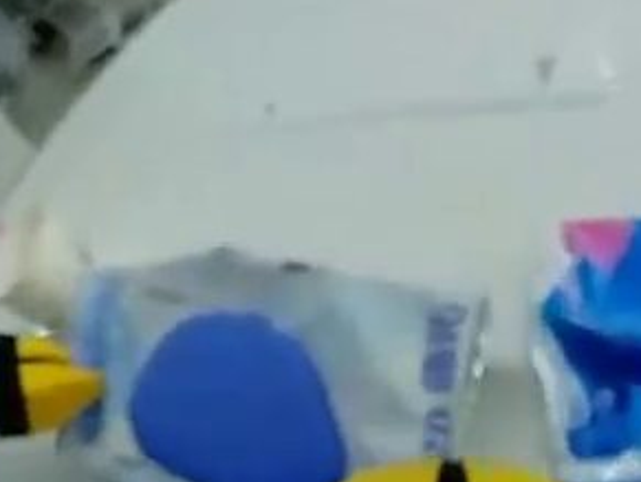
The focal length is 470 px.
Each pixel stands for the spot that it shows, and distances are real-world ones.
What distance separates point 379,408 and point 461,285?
2.86 inches

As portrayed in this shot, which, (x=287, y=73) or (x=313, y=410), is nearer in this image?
(x=313, y=410)

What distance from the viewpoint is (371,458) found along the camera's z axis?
0.448 ft

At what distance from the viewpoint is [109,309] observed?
0.221 meters

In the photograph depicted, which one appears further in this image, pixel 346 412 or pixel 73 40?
pixel 73 40

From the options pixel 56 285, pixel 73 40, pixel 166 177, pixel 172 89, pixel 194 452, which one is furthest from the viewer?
pixel 73 40

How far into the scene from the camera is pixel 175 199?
0.337 m

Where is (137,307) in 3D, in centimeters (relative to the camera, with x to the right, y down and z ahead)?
(-9.0, 3.0, 21.5)

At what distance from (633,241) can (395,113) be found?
6.56 inches

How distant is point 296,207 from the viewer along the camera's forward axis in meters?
0.266

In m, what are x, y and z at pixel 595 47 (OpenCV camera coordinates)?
(0.166, -0.127, 0.240)

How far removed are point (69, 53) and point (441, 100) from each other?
10.767 feet

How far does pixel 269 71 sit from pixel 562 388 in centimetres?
35.5

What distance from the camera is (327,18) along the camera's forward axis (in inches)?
16.52

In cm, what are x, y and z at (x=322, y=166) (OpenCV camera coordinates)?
(0.1, -4.4, 27.9)

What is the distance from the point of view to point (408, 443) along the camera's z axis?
0.131 m

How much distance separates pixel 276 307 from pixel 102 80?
706mm

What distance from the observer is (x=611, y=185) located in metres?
0.182

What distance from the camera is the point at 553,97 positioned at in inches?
9.03

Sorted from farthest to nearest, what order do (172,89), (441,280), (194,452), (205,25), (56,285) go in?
(205,25) > (172,89) > (56,285) > (441,280) > (194,452)

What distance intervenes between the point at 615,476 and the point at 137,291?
0.215m

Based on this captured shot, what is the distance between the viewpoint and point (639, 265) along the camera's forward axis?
0.147m

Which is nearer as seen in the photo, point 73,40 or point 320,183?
point 320,183
